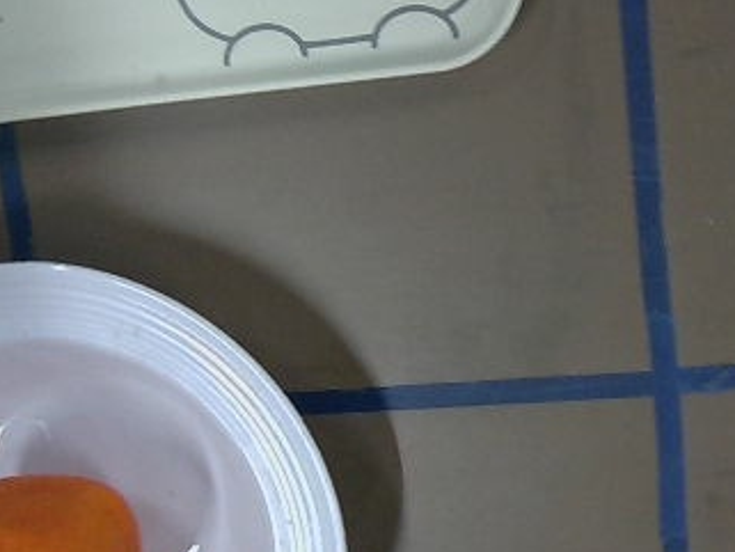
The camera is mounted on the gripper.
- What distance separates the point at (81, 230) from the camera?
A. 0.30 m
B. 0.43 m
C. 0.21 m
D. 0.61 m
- B
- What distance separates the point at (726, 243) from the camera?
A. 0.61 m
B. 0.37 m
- B
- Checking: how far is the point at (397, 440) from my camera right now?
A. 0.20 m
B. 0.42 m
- B
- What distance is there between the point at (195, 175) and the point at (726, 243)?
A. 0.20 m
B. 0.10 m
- A
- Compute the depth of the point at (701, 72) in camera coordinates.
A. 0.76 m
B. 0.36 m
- B
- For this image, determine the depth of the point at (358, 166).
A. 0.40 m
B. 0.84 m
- A
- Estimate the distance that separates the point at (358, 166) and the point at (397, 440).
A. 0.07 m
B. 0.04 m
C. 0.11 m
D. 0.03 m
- C
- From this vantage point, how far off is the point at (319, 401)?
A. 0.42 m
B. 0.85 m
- A
